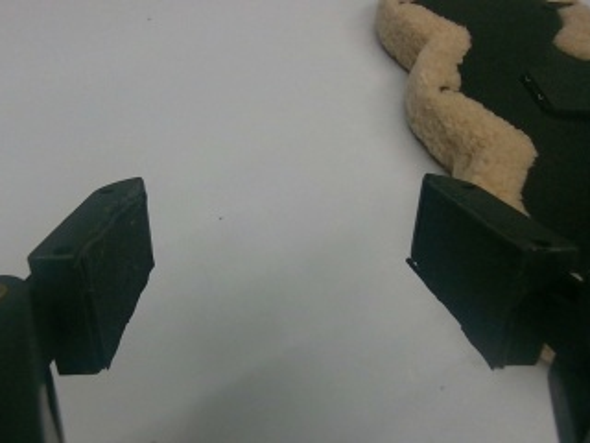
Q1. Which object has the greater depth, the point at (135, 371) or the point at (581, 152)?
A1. point at (581, 152)

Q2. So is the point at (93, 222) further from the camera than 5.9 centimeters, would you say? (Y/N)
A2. Y.

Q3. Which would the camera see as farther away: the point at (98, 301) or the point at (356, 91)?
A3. point at (356, 91)

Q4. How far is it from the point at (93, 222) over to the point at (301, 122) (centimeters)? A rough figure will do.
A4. 16

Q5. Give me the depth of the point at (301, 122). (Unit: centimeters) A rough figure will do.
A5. 23

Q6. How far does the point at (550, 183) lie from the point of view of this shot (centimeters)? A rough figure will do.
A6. 19

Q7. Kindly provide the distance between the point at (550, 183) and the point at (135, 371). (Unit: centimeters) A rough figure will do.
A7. 19

